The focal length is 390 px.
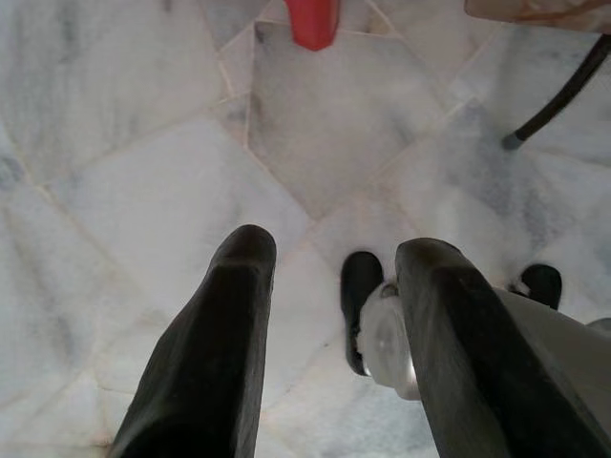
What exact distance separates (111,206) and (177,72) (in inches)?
9.66

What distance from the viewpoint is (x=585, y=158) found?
24.56 inches

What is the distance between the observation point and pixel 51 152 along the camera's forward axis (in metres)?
0.643

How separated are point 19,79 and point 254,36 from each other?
15.68 inches

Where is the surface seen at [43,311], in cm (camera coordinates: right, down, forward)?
(-43.6, 13.9, 64.2)

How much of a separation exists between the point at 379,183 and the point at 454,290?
0.572 meters

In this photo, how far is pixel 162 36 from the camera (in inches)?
25.18

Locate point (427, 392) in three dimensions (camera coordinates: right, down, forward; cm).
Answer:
(2.6, 3.5, 8.2)

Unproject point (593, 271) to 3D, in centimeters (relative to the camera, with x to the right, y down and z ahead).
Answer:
(46.2, 7.1, 62.3)

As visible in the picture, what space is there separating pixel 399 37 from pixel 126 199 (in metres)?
0.519

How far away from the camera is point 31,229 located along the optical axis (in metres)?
0.642

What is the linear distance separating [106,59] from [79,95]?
2.95 inches

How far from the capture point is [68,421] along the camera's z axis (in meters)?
0.639

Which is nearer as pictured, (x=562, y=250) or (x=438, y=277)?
(x=438, y=277)

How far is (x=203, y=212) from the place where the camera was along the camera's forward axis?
0.636 m

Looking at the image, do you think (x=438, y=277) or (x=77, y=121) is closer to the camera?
(x=438, y=277)

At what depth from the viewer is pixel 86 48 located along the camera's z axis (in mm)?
645

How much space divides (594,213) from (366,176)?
373 millimetres

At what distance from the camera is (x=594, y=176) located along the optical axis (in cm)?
62.3

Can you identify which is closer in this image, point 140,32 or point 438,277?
point 438,277

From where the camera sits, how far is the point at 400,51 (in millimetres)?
630
